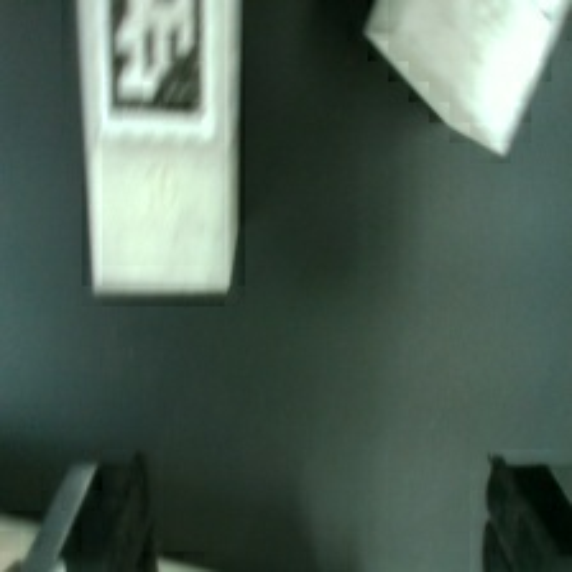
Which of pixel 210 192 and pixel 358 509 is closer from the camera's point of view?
pixel 210 192

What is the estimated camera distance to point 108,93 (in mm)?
83

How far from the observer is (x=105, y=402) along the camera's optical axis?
0.13 meters

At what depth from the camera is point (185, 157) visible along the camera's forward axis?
0.09 m

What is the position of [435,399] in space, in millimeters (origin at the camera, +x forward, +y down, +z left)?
(137, 22, -49)

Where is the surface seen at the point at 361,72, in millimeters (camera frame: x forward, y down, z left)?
(116, -34, -20)

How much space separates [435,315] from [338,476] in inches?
1.76

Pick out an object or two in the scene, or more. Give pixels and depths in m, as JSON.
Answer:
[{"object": "dark tabletop", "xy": [333, 307], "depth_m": 0.128}, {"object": "tagged leg", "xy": [162, 141], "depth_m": 0.086}]

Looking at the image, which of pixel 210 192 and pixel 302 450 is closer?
pixel 210 192

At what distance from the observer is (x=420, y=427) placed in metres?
0.14

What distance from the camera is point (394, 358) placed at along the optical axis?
5.24 inches

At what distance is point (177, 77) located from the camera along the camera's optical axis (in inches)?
3.31

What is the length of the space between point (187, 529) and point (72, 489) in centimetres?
7.1

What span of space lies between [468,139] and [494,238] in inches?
0.81

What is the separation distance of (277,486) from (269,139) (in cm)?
6.6

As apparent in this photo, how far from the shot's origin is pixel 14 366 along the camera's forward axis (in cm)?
12.4

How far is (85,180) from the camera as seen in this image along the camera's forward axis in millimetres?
116

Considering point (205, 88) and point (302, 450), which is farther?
point (302, 450)
